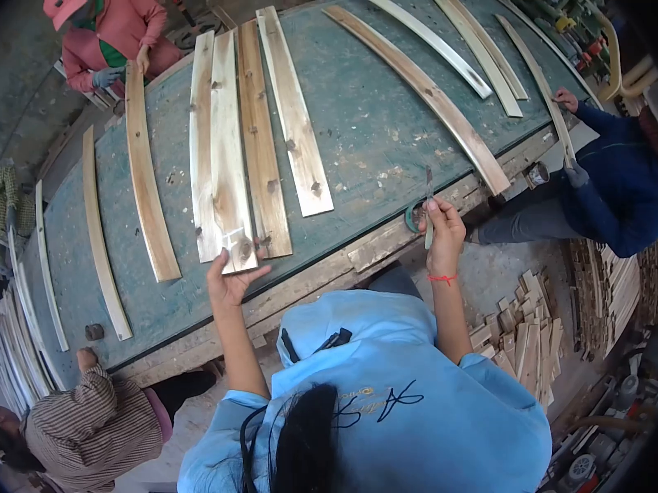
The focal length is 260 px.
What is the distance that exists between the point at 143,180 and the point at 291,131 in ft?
1.374

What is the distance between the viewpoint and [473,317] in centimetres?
136.6

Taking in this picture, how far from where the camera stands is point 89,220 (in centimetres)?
56.7

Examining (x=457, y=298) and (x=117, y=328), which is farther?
(x=117, y=328)

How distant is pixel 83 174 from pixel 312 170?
900mm

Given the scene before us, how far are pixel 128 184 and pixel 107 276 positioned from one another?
305mm

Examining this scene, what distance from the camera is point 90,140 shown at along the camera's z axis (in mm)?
573

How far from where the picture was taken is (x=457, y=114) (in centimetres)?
52.9

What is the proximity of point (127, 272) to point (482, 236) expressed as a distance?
171.0 cm

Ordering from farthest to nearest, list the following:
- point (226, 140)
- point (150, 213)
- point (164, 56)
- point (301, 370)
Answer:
1. point (164, 56)
2. point (150, 213)
3. point (226, 140)
4. point (301, 370)

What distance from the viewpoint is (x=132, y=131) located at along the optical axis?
1.729 feet

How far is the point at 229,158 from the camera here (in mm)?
471

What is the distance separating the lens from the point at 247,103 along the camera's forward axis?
0.567 m

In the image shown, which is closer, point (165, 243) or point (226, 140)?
point (226, 140)

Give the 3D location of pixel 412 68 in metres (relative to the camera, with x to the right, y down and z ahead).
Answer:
(0.239, -0.487, 0.545)

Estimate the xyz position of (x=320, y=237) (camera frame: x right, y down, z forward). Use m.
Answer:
(-0.019, -0.020, 0.547)

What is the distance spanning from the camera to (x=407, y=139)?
1.903 ft

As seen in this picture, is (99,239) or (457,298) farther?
(99,239)

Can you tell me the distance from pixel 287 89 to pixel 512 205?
160.6 centimetres

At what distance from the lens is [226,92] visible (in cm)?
52.1

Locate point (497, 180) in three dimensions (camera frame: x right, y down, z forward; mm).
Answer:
(414, -160, 505)

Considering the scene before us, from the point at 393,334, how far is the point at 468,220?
3.781ft

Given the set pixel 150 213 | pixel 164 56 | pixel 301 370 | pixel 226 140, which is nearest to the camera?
pixel 301 370
